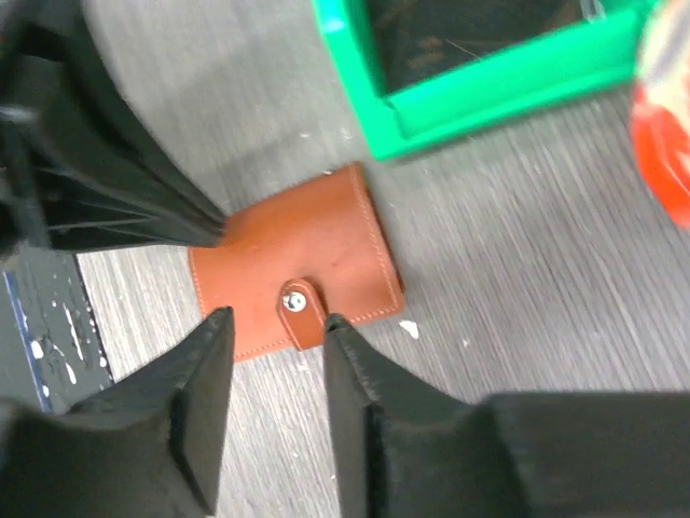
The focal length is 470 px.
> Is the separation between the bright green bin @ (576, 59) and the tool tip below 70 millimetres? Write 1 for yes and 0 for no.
0
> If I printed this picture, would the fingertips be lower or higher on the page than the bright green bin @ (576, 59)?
lower
